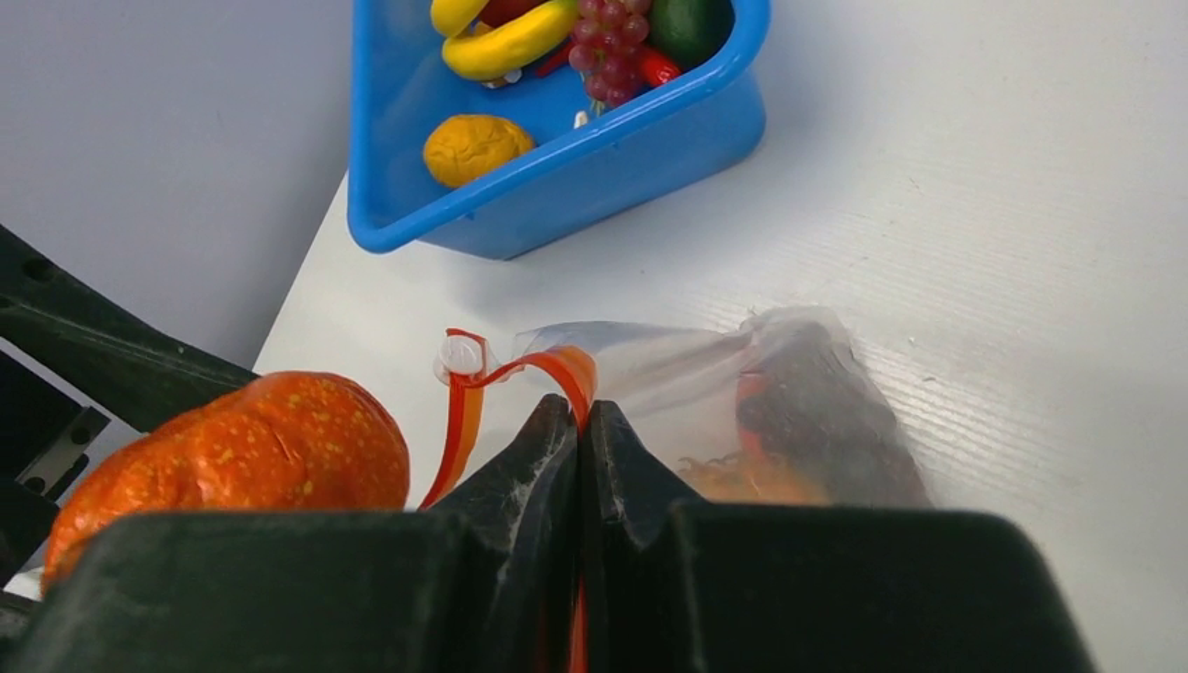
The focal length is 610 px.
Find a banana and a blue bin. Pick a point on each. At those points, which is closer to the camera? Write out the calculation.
Banana: at (488, 55), depth ≈ 51.1 cm
Blue bin: at (687, 129), depth ≈ 35.8 cm
Comparison: 35.8 < 51.1
Closer: blue bin
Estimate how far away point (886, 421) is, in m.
0.335
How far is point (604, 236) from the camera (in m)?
0.468
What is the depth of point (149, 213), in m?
0.595
